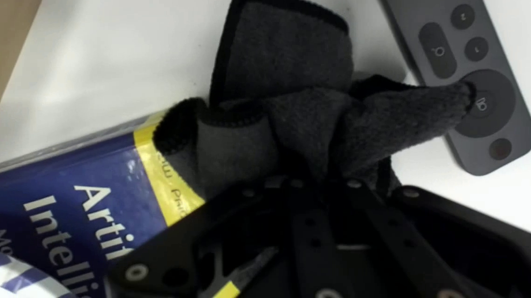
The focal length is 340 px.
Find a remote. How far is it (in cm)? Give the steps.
Pixel: (458, 56)
Edge pixels: (419, 74), (498, 39)
Span in pixels = √((498 - 419)² + (74 - 39)²) = 86 px
True span ≈ 4.6 cm
Depth = focal length · true span / span in pixels = 340 · 4.6 / 86 = 18.2 cm
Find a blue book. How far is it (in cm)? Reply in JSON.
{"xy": [94, 172], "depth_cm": 15.5}
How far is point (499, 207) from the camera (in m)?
0.213
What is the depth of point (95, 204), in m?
0.158
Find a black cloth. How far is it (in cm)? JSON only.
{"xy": [287, 51], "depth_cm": 15.8}
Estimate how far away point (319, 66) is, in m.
0.157
